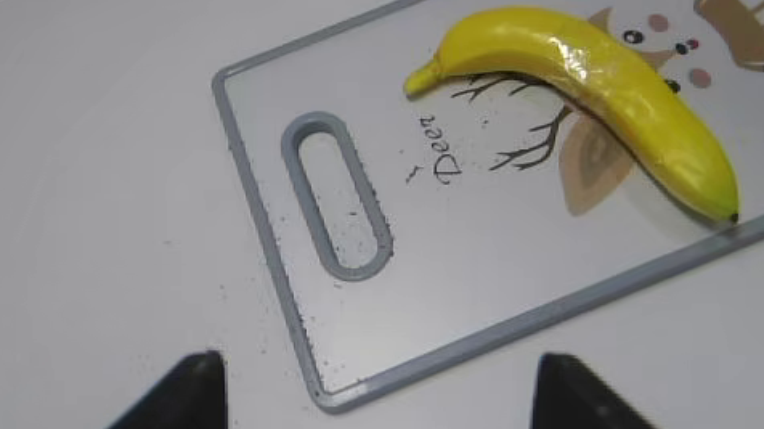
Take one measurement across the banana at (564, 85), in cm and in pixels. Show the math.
Actual size ≈ 15.8 cm
Opposite edges: (444, 37), (722, 150)
Apparent size = √((722 − 444)² + (150 − 37)²) = 300 px
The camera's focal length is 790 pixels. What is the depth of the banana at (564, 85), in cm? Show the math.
Distance = focal length × actual size ÷ apparent size = 790 × 15.8 ÷ 300 = 41.6 cm
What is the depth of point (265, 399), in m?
0.407
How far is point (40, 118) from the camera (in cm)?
52.3
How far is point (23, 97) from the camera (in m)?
0.534
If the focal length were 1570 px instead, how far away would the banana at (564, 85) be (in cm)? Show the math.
Distance = focal length × actual size ÷ apparent size = 1570 × 15.8 ÷ 300 = 82.7 cm
